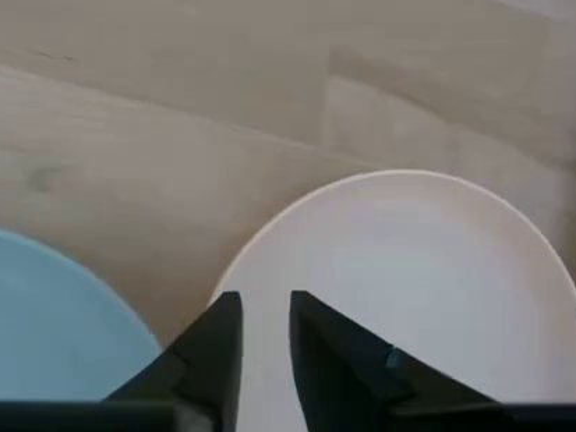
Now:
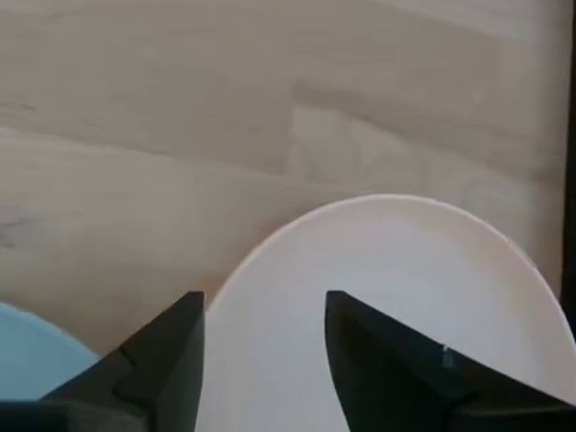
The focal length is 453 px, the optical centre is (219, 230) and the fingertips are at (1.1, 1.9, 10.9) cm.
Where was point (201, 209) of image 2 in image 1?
[229, 171]
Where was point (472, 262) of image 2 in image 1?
[493, 244]
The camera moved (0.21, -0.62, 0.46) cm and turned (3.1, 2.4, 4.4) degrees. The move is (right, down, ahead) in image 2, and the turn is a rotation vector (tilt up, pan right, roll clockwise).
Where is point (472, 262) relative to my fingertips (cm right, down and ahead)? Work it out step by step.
In image 1: (493, 244)
Lens distortion: small
Corrected for the turn = (493, 244) rotated by (-3.1, -2.4, -4.4) degrees = (469, 248)
Disparity in y = 248 - 262 = -14 px
Pixels from centre = 248 - 230 = 18 px
Depth = (focal length * move down - pixels from centre * move ahead) / disparity = (453 * (-0.62) - 18 * 0.46) / (-14) = (-280.86 - 8.28) / (-14) = -289.14 / (-14) = 20.7 cm
Right of the camera = (x - centre x) * depth / focal length = (472 - 219) * 20.7 / 453 = 11.6 cm
Down from the camera = (y - centre y) * depth / focal length = (262 - 230) * 20.7 / 453 = 1.5 cm
From the fingertips = (right, down, depth) - fingertips = (11.6, 1.5, 20.7) - (1.1, 1.9, 10.9) = (10.5, -0.4, 9.8) cm
Would closing now pinch that exact spot? no
